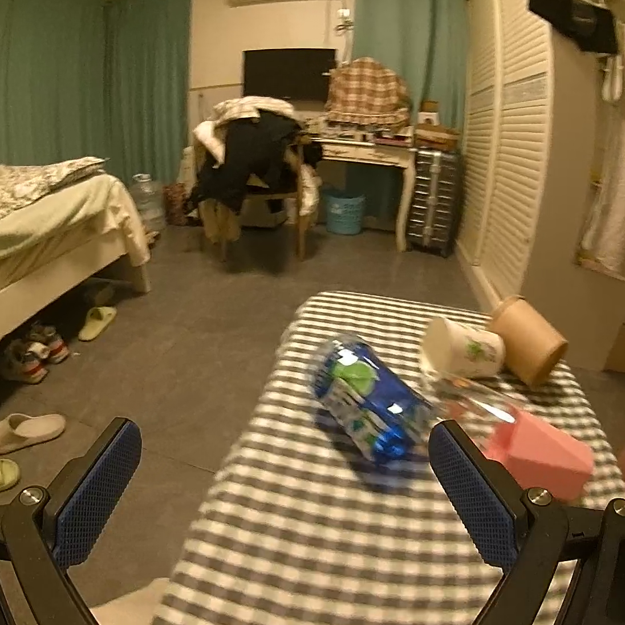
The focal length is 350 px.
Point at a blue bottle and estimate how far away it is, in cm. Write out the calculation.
Location: (370, 402)
Edges: (341, 430), (395, 373)
Span in the image = sqrt((395 - 341)^2 + (430 - 373)^2) = 79 px
Real span: about 6.3 cm
Distance = focal length * real span / span in the image = 350 * 6.3 / 79 = 27.9 cm
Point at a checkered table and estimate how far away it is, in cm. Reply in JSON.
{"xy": [309, 571], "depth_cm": 19.2}
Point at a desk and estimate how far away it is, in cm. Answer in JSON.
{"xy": [370, 151], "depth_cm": 203.8}
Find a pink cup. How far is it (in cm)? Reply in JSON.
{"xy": [539, 453], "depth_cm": 20.2}
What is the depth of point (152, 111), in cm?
274.9
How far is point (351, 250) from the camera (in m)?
2.277
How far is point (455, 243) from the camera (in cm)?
229.7
